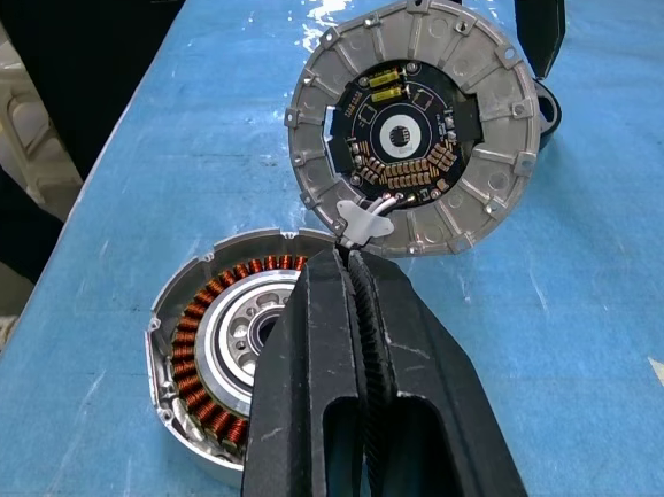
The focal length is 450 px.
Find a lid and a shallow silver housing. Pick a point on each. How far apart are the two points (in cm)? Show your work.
Lid: pixel (412, 123), depth ~ 16.3 cm
Shallow silver housing: pixel (425, 29), depth ~ 15.1 cm
Difference across the image ~ 2.9 cm
Depth difference = 16.3 - 15.1 = 1.2 cm
Distance = sqrt(difference across the image**2 + depth difference**2) = sqrt(2.9**2 + 1.2**2) = 3.1 cm
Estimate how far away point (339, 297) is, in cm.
7.7
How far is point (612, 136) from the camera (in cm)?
29.5
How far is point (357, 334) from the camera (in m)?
0.073
